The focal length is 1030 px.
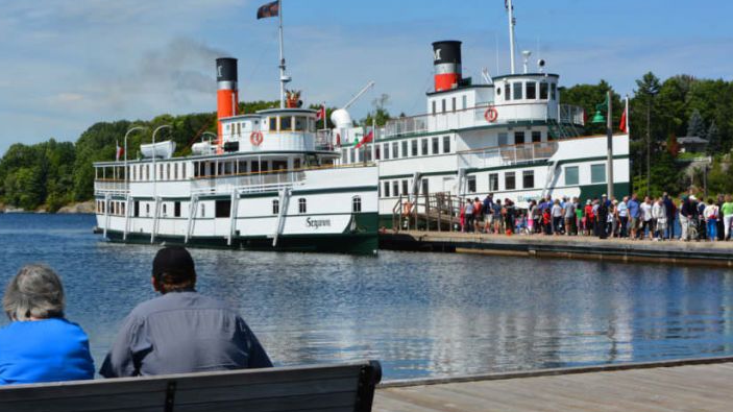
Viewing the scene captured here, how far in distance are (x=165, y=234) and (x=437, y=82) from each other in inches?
708

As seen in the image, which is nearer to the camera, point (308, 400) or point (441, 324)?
point (308, 400)

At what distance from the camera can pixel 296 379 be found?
561 centimetres

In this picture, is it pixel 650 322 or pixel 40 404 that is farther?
pixel 650 322

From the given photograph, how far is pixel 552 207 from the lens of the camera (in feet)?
154

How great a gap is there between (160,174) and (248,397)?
175ft

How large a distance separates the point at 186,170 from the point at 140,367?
165 feet

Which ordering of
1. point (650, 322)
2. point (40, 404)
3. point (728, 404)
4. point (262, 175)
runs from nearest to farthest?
point (40, 404)
point (728, 404)
point (650, 322)
point (262, 175)

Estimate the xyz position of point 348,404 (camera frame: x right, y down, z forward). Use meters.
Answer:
(-0.10, 1.13, 5.90)

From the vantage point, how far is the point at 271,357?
671 inches

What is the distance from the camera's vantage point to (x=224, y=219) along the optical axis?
5256 cm

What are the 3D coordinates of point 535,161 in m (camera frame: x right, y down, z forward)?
(8.46, -2.25, 51.60)

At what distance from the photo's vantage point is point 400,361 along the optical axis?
621 inches

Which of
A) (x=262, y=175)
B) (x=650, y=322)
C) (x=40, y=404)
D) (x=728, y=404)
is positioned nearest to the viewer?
(x=40, y=404)

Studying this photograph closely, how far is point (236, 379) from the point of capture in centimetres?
544

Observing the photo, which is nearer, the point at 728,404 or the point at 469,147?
the point at 728,404

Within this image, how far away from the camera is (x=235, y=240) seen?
174 ft

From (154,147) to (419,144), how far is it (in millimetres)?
15040

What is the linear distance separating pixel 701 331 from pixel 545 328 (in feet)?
9.84

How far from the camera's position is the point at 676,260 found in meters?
37.9

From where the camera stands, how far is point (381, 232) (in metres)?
55.9

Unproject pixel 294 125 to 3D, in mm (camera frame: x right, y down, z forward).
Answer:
(-3573, -3991, 51567)

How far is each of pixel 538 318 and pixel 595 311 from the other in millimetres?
2099
